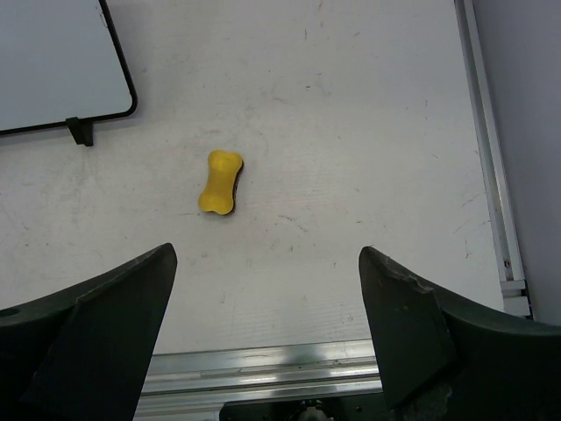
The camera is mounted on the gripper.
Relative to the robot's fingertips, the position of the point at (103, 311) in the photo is lower.
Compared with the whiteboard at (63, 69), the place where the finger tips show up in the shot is lower.
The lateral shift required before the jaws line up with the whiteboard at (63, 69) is 23.3 cm to the left.
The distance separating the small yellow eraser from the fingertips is 24.9 cm.
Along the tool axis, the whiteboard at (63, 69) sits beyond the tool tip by 27.5 cm.
